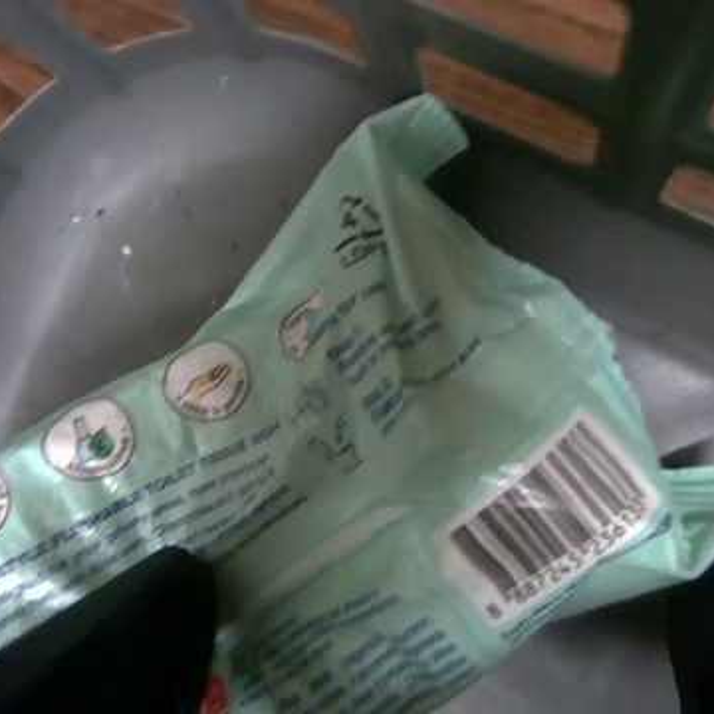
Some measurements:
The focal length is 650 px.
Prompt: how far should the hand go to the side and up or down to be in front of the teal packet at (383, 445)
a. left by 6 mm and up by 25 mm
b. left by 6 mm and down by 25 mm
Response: a

